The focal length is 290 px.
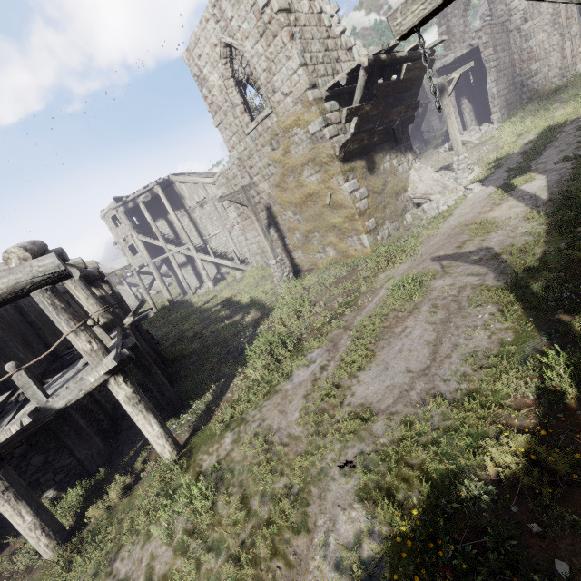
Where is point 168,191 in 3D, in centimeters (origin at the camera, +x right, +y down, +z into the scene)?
(-1097, -893, 2609)

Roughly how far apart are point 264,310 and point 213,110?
32.6 feet

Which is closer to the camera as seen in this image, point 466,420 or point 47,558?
point 466,420

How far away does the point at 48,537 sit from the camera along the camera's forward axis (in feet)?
17.9

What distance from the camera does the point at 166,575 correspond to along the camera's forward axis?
13.2 feet

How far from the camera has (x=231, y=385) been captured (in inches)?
339

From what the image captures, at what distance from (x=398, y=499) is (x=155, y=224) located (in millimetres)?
26673

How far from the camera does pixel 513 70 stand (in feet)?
74.9

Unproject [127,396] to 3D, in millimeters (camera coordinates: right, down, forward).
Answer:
(-3370, 2187, 6008)

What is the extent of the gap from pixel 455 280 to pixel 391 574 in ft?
19.9

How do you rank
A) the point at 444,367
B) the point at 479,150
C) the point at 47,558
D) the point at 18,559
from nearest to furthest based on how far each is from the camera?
the point at 444,367 → the point at 47,558 → the point at 18,559 → the point at 479,150

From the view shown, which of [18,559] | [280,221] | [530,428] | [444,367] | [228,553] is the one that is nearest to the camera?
[530,428]

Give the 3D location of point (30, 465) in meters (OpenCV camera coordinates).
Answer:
(-6.34, 4.26, 7.08)

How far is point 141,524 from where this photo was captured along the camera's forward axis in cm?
488

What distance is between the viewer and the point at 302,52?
10.1 metres

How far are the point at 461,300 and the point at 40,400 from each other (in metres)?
8.64

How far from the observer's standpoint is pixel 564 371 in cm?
385

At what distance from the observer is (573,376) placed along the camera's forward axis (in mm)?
3754

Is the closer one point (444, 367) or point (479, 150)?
point (444, 367)

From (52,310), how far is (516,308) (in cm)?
883

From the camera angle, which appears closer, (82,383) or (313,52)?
(82,383)

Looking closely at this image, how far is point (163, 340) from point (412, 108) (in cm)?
1749

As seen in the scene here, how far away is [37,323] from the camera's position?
9.17 m
